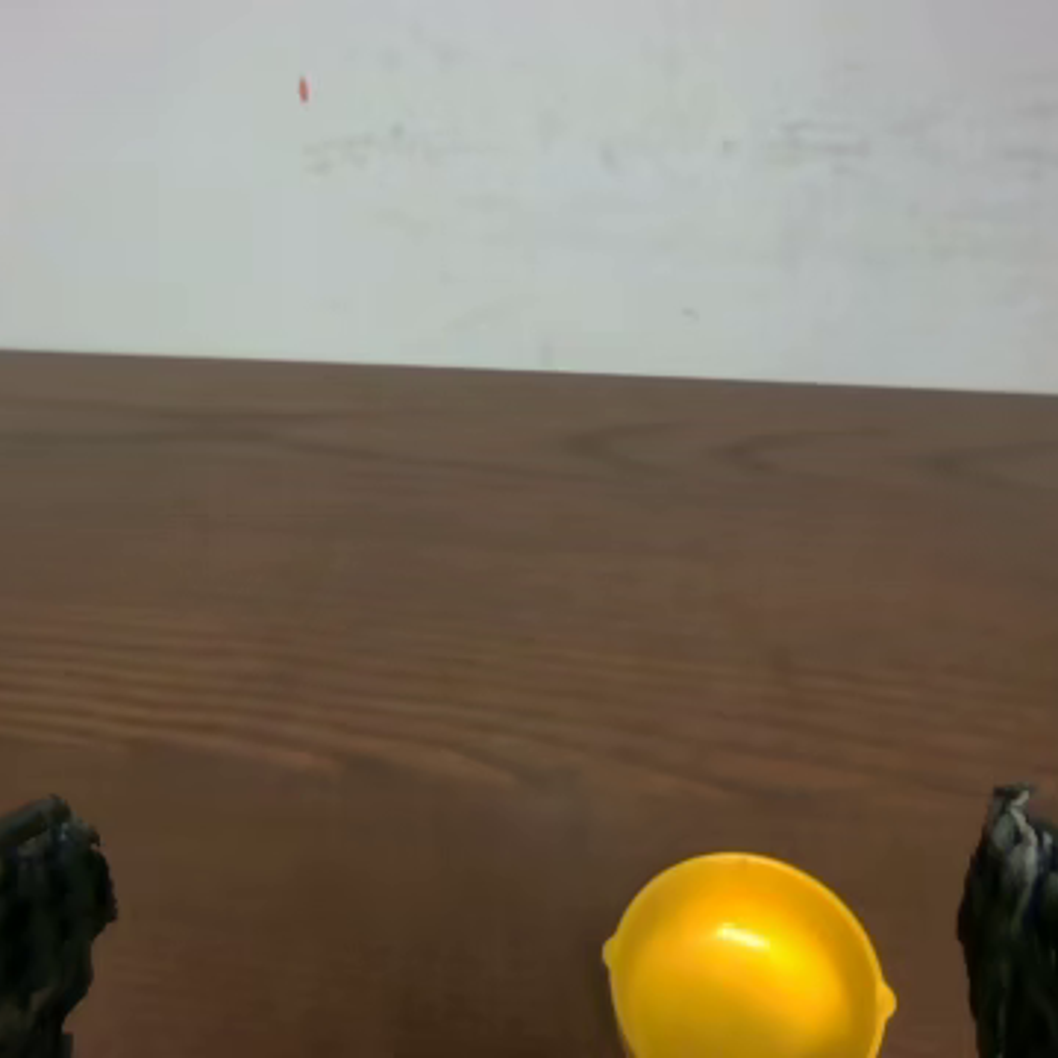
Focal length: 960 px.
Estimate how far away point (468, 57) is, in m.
0.533
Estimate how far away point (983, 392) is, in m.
0.573
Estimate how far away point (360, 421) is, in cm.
53.6
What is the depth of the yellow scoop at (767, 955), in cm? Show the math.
Actual span ≈ 7.0 cm
Edges: (603, 955), (874, 955)
Span in pixels = 874 - 603 = 271 px
Depth = focal length * actual span / span in pixels = 960 * 7.0 / 271 = 24.8 cm
